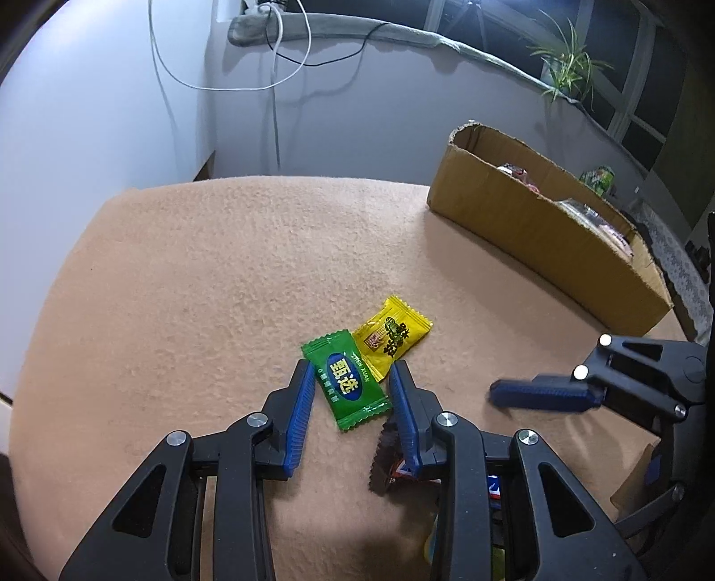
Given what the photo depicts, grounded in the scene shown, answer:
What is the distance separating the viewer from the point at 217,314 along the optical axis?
0.131 metres

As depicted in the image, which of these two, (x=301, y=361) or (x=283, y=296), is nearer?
(x=301, y=361)

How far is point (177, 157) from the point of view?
34.4 cm

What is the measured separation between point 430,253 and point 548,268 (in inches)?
4.16

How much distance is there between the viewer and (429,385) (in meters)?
0.126

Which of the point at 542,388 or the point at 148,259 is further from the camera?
the point at 148,259

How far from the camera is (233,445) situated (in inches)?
2.51

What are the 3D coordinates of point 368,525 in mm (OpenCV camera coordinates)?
(6, 92, 82)

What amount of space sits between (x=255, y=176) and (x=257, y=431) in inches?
8.28

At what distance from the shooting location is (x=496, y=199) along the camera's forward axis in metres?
0.171

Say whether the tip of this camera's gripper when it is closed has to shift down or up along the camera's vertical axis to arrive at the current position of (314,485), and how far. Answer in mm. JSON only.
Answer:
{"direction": "down", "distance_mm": 41}

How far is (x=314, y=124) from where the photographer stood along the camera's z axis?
1.697 ft

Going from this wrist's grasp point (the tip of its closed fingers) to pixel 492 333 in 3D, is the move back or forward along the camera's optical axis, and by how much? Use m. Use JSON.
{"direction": "forward", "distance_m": 0.019}

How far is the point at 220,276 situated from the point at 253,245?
3.1 cm

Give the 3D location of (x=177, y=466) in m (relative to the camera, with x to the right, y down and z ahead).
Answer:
(-0.046, 0.045, 0.052)

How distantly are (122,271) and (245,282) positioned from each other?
94mm

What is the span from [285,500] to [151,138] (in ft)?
1.385

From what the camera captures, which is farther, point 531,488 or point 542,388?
point 542,388

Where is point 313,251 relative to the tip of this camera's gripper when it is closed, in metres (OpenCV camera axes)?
(-0.023, -0.063, 0.037)

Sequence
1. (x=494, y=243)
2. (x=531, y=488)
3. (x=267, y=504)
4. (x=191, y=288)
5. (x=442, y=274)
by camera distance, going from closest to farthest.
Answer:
(x=531, y=488)
(x=267, y=504)
(x=191, y=288)
(x=442, y=274)
(x=494, y=243)

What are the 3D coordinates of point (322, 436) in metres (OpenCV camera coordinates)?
(-0.012, 0.059, 0.105)

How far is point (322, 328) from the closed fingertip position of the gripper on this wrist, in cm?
2.5

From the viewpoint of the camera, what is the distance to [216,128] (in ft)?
1.578

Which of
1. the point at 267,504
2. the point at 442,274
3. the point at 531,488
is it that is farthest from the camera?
the point at 442,274

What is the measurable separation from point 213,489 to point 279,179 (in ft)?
0.731

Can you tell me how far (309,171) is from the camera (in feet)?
2.008

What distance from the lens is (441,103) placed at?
488 mm
